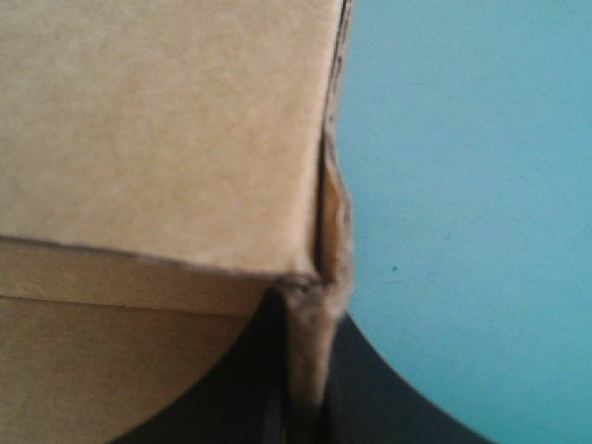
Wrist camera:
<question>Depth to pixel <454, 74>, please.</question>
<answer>Relative to the camera, pixel <454, 74> sits at a depth of 10 inches.</answer>
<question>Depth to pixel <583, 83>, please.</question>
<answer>Relative to the camera, pixel <583, 83> sits at a depth of 10 inches.</answer>
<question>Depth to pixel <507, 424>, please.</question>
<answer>Relative to the camera, pixel <507, 424> sits at a depth of 11 inches.</answer>
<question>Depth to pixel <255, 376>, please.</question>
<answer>Relative to the camera, pixel <255, 376> sits at a depth of 3 inches.</answer>
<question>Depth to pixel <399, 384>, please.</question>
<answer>Relative to the camera, pixel <399, 384> sits at a depth of 3 inches.</answer>
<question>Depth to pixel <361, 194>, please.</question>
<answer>Relative to the camera, pixel <361, 194> sits at a depth of 10 inches.</answer>
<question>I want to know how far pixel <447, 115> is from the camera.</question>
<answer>Pixel <447, 115> is at a depth of 10 inches.</answer>
